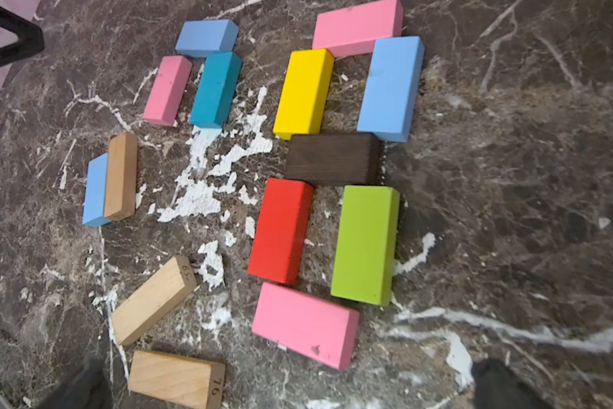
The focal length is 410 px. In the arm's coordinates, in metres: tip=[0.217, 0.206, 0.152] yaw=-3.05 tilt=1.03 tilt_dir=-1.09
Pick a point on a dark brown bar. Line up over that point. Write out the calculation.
Dark brown bar: pixel (335, 157)
Spot straight below the gripper: (441, 375)
Gap right in the image ≈ -0.043 m
Gap up in the image ≈ 0.113 m
Image right, in the arm's axes = (cos(yaw), sin(yaw)) = (cos(-3.05), sin(-3.05)) = (-0.996, -0.091)
Image up, in the arm's axes = (-sin(yaw), cos(yaw)) = (0.091, -0.996)
Move = gap right × image right + gap up × image up = -0.043 × (-0.996, -0.091) + 0.113 × (0.091, -0.996) = (0.053, -0.109) m
Goal = tip + move = (0.217, 0.206) + (0.053, -0.109) = (0.270, 0.097) m
Length of the move = √(0.053² + (-0.109)²) = 0.121 m
Lined up already (within 0.02 m)? 0.121 ≥ 0.02, so no
